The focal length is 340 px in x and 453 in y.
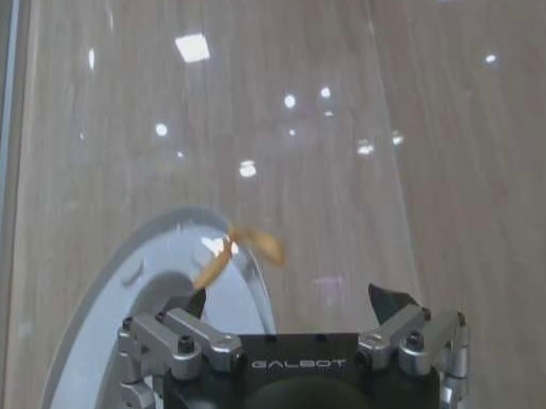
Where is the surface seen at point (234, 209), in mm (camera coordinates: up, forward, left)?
(-10, 901, 103)

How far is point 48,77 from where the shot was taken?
1.05m

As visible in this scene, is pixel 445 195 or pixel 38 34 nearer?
pixel 445 195

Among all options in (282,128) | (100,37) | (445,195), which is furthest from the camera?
(100,37)

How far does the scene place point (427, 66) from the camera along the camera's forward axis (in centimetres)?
59.9

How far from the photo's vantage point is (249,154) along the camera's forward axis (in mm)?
925

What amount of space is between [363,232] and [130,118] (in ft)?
2.29

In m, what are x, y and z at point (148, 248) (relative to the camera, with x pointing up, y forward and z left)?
(-0.060, 0.619, 0.225)

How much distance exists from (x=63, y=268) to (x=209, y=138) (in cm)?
47.9

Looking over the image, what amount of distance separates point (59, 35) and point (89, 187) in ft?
1.38

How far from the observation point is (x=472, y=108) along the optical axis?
0.46 m

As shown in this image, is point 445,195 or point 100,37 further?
point 100,37

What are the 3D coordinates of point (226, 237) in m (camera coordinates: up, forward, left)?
(-0.042, 0.590, 0.080)

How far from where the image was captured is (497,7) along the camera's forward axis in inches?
14.99

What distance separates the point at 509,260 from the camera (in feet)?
1.36

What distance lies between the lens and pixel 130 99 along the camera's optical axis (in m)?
1.00

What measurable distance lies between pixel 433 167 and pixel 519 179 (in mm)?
252

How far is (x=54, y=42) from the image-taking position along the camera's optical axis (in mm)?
1071

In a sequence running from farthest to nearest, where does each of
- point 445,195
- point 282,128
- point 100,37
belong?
point 100,37, point 282,128, point 445,195

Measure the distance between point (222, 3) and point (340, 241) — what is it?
0.64m

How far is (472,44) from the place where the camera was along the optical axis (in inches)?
17.35

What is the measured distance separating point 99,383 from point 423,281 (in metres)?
0.66

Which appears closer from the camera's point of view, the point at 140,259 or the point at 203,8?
the point at 140,259
